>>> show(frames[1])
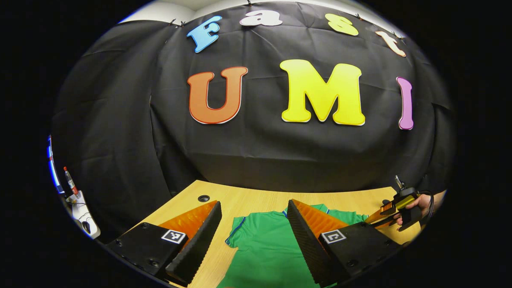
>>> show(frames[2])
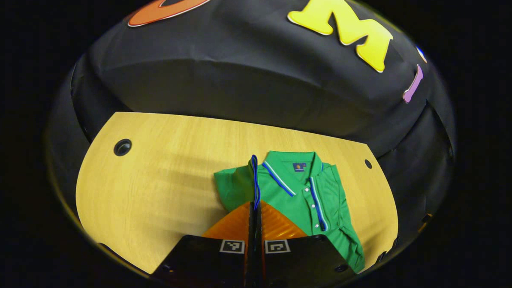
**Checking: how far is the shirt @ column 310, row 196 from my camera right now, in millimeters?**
Estimated at 258 mm.

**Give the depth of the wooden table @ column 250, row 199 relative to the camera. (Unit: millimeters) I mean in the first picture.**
Looks like 509 mm.

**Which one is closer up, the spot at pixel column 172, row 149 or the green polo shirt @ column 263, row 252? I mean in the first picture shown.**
The nearer one is the green polo shirt @ column 263, row 252.

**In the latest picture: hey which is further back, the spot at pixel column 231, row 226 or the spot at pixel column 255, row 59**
Farther: the spot at pixel column 255, row 59

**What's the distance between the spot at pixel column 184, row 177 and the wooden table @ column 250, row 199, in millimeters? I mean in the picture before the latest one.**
About 437 mm, straight-line.

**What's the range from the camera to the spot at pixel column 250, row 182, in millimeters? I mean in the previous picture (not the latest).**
It's 590 mm away.

